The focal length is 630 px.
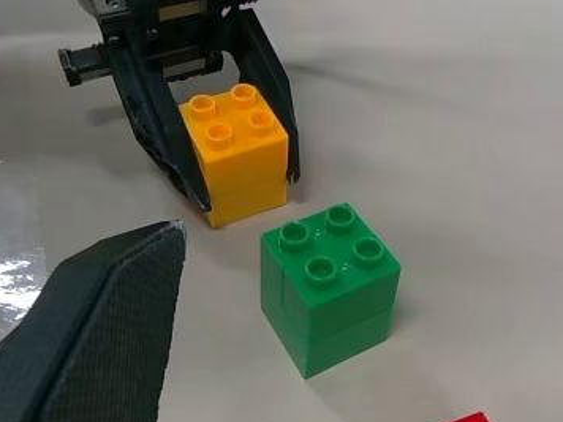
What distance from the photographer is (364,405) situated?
0.183 meters

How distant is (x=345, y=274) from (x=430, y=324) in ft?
0.152

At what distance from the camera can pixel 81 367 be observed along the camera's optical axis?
6.7 centimetres

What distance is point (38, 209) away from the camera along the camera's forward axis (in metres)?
0.235

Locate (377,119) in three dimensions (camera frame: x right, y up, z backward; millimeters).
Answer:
(42, 41, -275)

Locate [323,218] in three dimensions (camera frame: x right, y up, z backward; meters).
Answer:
(0.013, -0.002, -0.188)

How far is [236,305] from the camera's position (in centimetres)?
20.7

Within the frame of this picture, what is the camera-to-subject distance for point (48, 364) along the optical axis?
2.54 inches

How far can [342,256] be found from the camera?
0.585 ft

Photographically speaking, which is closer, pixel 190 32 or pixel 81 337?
pixel 81 337

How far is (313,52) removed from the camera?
0.311 m

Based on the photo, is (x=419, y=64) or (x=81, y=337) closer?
(x=81, y=337)

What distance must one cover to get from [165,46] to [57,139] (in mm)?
60

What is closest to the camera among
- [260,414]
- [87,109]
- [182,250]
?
[182,250]

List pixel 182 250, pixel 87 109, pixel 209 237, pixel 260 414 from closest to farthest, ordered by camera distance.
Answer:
pixel 182 250 < pixel 260 414 < pixel 209 237 < pixel 87 109

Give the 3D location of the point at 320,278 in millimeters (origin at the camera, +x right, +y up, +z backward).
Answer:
(10, -18, -167)

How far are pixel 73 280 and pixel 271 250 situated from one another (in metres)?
0.104

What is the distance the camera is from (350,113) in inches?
10.93

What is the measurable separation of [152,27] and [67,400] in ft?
0.626

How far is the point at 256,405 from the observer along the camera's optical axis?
0.602 ft

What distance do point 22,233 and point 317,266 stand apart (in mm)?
113

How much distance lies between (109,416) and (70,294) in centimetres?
1.4

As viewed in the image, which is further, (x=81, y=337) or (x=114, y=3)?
(x=114, y=3)
